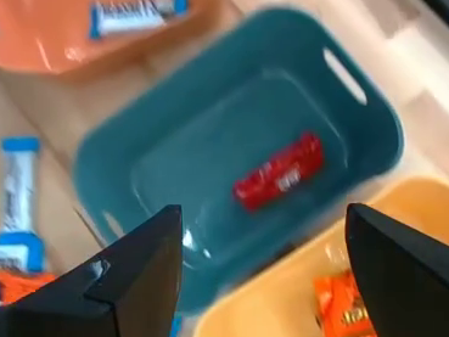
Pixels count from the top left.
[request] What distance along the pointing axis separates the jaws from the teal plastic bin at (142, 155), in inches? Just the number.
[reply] 8.7
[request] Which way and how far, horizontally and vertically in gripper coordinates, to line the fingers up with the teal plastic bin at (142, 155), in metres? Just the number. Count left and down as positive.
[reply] 0.092, 0.059
